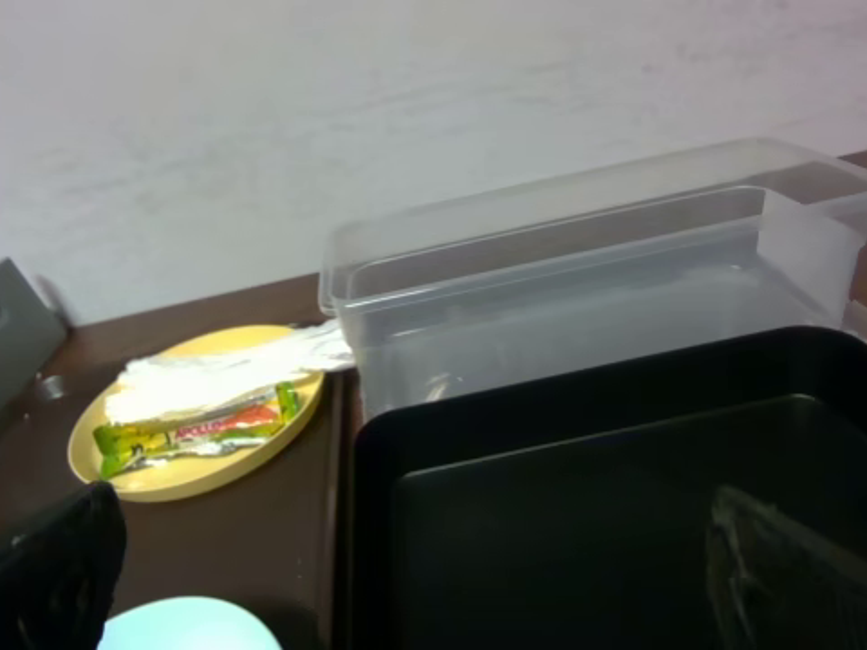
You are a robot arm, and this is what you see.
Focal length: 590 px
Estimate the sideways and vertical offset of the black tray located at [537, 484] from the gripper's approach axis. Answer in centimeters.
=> 7.0 right; 13.8 down
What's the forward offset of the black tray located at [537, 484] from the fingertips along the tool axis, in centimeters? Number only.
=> 17.7
